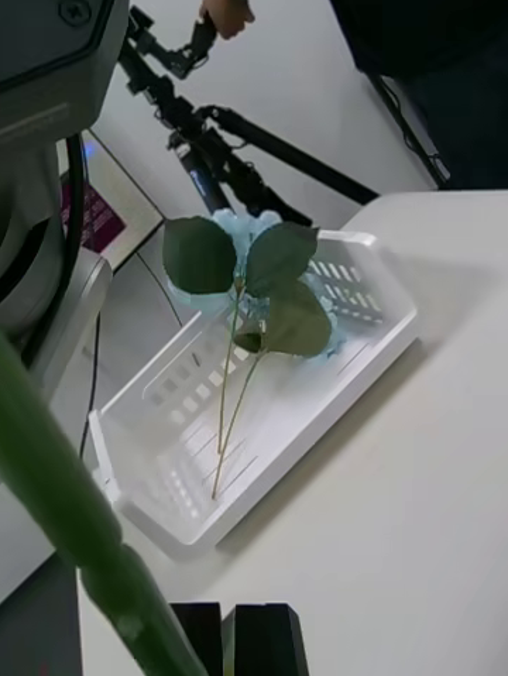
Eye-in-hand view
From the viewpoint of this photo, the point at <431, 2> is 94 centimeters away.
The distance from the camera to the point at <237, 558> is 53 centimeters.
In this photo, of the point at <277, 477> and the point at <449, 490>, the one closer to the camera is the point at <449, 490>.
